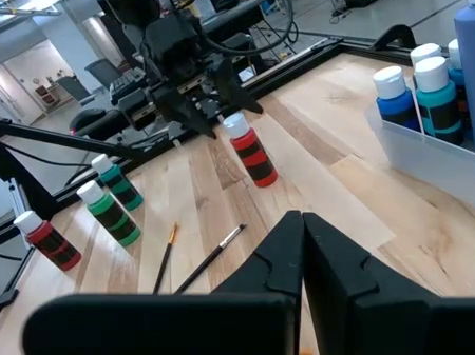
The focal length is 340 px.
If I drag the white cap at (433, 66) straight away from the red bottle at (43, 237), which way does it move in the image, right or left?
Right

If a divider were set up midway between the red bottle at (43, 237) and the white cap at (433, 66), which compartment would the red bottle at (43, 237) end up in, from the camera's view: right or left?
Left

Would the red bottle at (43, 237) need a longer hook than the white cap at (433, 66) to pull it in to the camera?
Yes

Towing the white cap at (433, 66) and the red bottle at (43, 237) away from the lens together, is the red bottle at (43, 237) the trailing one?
No

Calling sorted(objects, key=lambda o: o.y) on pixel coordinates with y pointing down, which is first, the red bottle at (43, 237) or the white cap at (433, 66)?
The white cap

